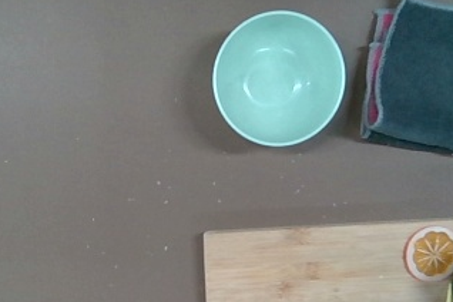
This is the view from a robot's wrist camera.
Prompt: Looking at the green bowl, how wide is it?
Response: 0.119 m

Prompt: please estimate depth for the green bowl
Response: 0.533 m

